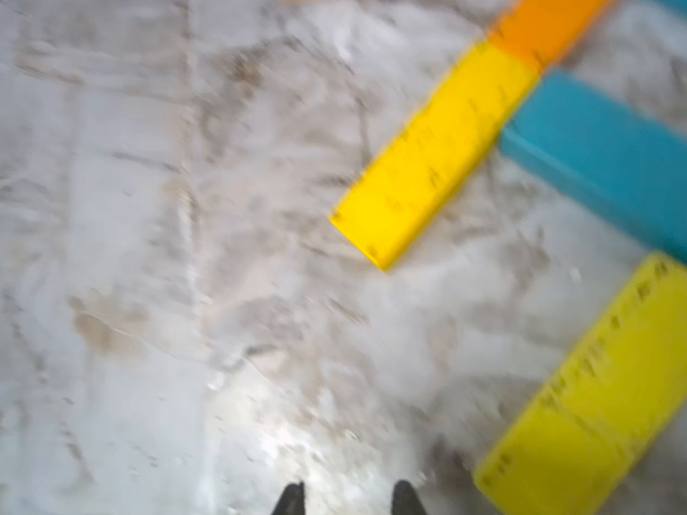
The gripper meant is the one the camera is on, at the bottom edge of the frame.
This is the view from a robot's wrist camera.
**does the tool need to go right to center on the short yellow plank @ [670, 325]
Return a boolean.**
True

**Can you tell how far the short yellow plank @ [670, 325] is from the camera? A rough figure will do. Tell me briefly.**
Close to 4 in.

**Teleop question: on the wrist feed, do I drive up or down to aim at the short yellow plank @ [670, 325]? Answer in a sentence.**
That's a move up.

